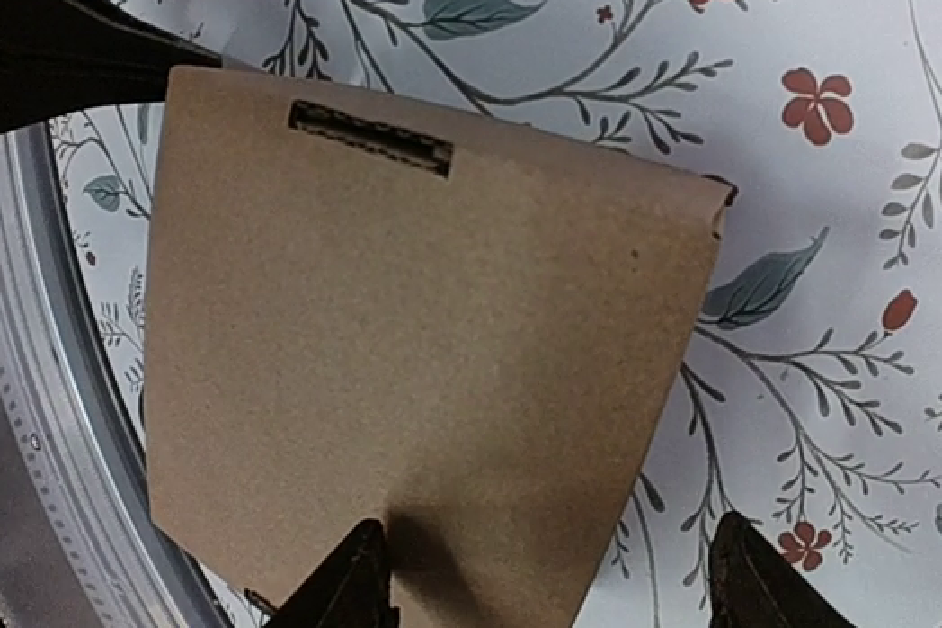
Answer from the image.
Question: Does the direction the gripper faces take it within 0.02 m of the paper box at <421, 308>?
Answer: no

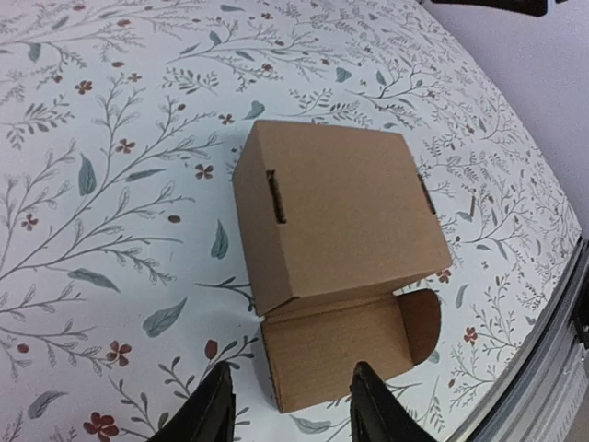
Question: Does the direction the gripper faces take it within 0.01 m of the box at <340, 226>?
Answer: no

